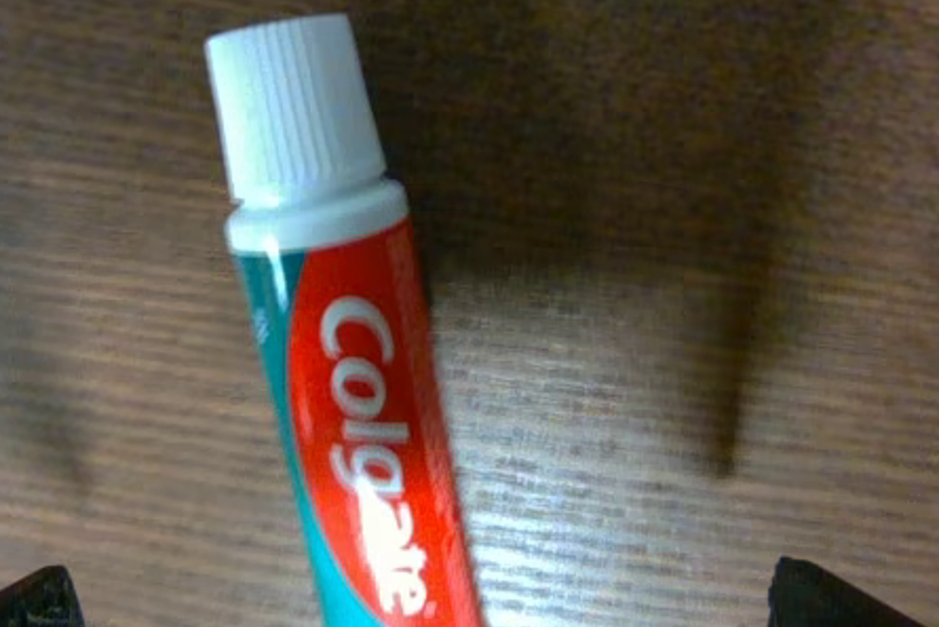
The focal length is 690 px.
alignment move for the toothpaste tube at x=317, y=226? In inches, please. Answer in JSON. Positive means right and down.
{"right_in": -0.4, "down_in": -2.1}
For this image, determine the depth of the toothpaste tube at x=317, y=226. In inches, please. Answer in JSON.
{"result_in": 3.0}
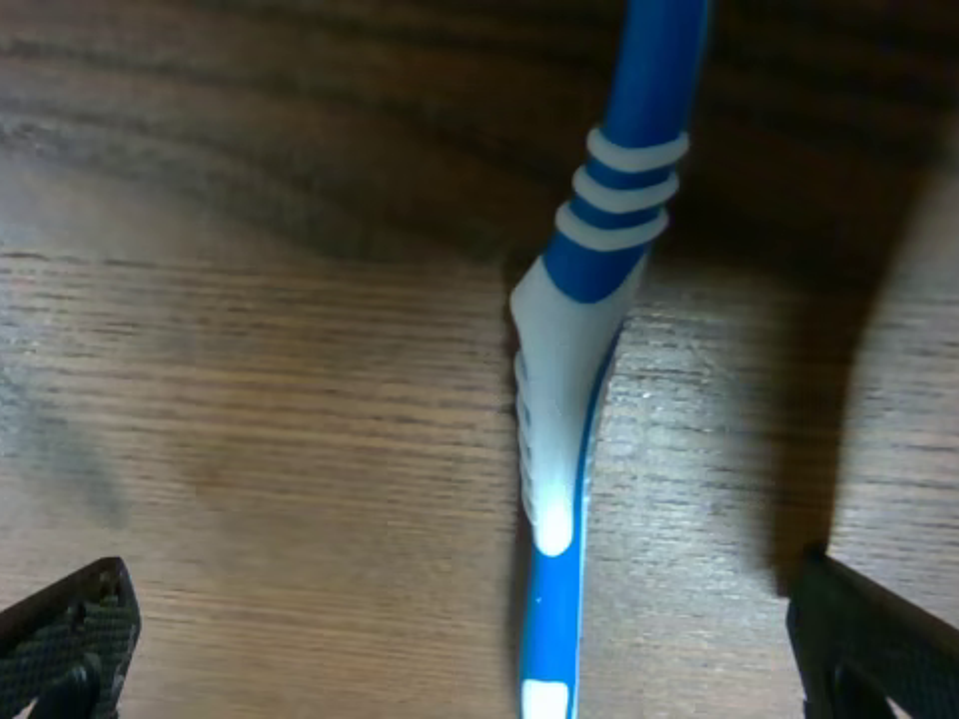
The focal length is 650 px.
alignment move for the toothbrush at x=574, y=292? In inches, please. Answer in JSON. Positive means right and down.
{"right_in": 0.5, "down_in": -2.0}
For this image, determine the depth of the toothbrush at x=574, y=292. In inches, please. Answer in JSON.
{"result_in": 2.6}
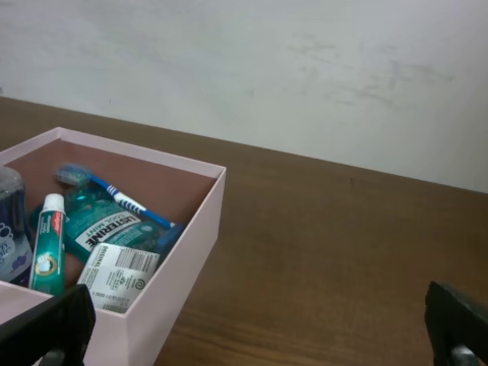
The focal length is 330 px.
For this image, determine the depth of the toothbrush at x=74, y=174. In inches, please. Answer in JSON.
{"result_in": 14.1}
